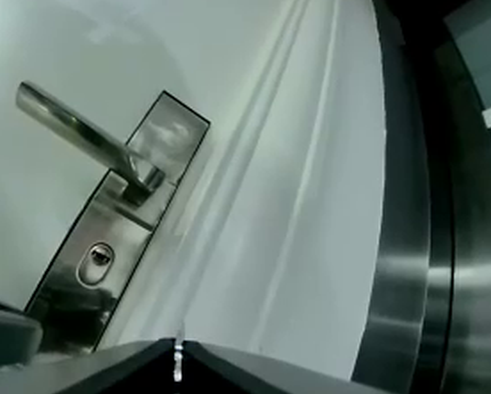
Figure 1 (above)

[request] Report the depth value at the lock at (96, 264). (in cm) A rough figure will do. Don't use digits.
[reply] Twenty centimetres
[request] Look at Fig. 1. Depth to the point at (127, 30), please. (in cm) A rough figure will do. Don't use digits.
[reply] Twenty-nine centimetres
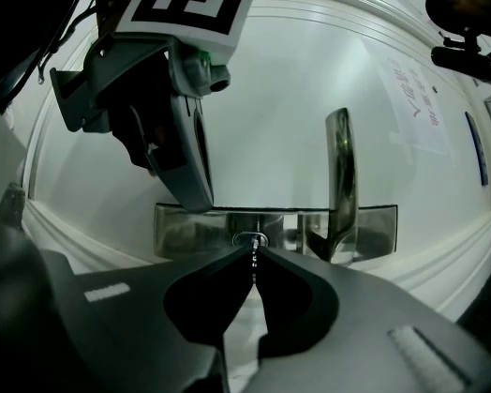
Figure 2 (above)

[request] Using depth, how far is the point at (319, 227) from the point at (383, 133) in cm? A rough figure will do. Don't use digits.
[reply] Nineteen centimetres
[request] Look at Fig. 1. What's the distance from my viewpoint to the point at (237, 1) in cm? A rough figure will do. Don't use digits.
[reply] Forty-four centimetres
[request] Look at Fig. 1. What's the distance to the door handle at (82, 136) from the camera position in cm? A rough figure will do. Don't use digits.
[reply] Sixteen centimetres
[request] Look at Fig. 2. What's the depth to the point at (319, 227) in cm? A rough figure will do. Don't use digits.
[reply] Fifteen centimetres
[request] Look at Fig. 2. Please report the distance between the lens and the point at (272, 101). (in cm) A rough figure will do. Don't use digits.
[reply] Seventeen centimetres
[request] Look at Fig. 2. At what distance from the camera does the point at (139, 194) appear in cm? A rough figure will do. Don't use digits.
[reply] Eighteen centimetres
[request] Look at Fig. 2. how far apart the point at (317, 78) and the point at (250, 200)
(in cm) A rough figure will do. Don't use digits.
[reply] Twenty-two centimetres
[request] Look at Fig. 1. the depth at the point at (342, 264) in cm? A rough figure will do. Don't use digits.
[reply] Thirty-four centimetres
